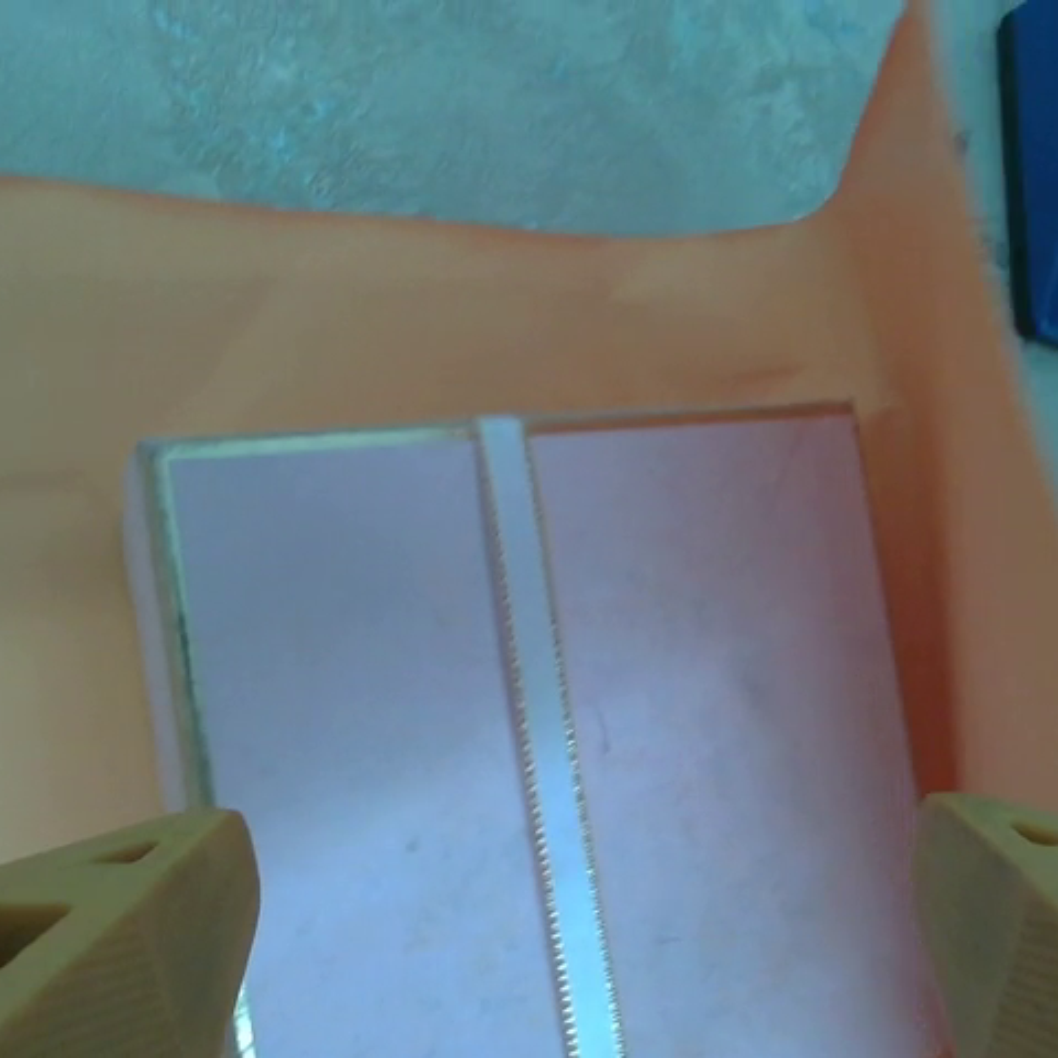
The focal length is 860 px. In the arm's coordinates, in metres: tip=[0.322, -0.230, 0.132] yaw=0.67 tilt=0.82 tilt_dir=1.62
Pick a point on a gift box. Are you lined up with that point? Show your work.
Gift box: at (534, 706)
Going straight down, the gripper lands at: (411, 790)
Gap right in the picture ≈ 0.021 m
Gap up in the picture ≈ 0.012 m
Picture right, in the arm's axes = (cos(yaw), sin(yaw)) = (cos(0.67), sin(0.67)) = (0.784, 0.621)
Picture up, in the arm's axes = (-sin(yaw), cos(yaw)) = (-0.621, 0.784)
Move = gap right · picture right + gap up · picture up = 0.021 · (0.784, 0.621) + 0.012 · (-0.621, 0.784) = (0.009, 0.022) m
Goal = tip + move = (0.322, -0.230) + (0.009, 0.022) = (0.331, -0.208) m
Length of the move = √(0.009² + 0.022²) = 0.024 m
Lined up (within 0.02 m)? 0.024 ≥ 0.02, so no
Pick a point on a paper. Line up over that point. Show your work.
Paper: at (314, 309)
Going straight down, the gripper lands at: (411, 790)
Gap right in the picture ≈ -0.003 m
Gap up in the picture ≈ 0.104 m
Picture right, in the arm's axes = (cos(yaw), sin(yaw)) = (cos(0.67), sin(0.67)) = (0.784, 0.621)
Picture up, in the arm's axes = (-sin(yaw), cos(yaw)) = (-0.621, 0.784)
Move = gap right · picture right + gap up · picture up = -0.003 · (0.784, 0.621) + 0.104 · (-0.621, 0.784) = (-0.067, 0.080) m
Goal = tip + move = (0.322, -0.230) + (-0.067, 0.080) = (0.255, -0.150) m
Length of the move = √((-0.067)² + 0.080²) = 0.104 m
Already lined up (within 0.02 m)? 0.104 ≥ 0.02, so no
